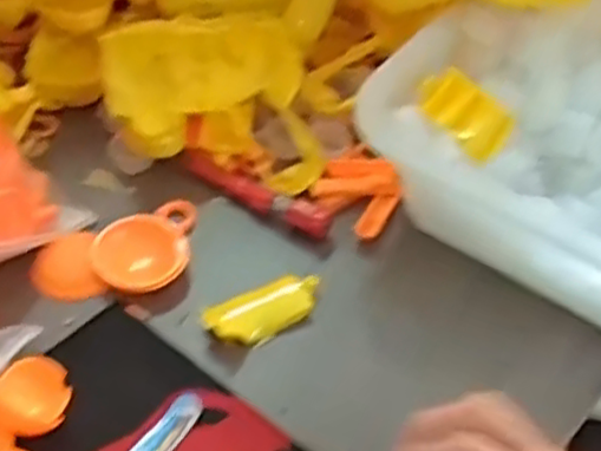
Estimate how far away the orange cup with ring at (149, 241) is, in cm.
51.4
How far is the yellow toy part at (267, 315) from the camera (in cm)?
49.8
